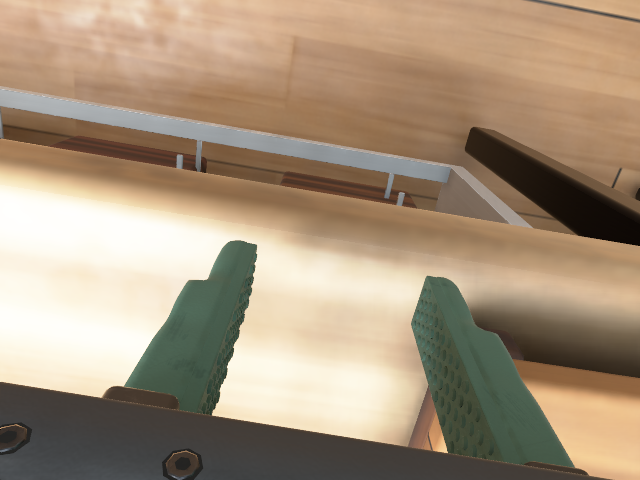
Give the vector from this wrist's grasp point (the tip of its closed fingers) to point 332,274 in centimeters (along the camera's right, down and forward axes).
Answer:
(-0.1, -0.1, 2.9)

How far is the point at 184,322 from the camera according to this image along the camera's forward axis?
101 millimetres

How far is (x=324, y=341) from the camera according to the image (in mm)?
193

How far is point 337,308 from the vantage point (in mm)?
187

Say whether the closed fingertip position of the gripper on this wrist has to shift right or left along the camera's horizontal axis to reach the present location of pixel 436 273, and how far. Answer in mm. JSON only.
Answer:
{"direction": "right", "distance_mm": 41}

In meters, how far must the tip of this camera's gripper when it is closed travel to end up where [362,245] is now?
0.031

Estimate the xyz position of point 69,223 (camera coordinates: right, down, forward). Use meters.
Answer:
(-0.096, -0.006, 0.173)

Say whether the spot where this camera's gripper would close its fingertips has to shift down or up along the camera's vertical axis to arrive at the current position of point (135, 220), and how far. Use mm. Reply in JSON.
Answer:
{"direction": "up", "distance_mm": 23}

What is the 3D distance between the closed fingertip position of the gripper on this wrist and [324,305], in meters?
0.037

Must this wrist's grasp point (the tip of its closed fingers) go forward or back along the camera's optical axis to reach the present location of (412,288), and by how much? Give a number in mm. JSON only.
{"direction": "forward", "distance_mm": 31}

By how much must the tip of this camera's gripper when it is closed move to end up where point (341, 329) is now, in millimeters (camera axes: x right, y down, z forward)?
(3, 23, 39)

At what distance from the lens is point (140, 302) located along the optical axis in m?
0.187

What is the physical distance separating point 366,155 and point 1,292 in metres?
0.623

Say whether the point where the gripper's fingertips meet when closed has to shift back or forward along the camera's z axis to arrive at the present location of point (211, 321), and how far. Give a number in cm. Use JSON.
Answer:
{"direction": "back", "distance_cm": 4.9}

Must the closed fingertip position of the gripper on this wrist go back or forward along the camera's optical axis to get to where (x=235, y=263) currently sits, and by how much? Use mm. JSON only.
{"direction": "back", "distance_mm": 22}

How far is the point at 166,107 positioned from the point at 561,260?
0.848 meters

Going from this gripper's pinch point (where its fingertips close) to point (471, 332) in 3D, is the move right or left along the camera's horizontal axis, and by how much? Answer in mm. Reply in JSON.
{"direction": "right", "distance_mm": 34}

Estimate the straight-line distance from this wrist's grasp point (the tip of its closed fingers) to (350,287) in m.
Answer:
0.032

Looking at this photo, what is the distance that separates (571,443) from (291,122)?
0.806m

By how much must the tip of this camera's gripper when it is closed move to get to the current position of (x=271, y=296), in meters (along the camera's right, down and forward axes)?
(-0.026, 0.008, 0.033)
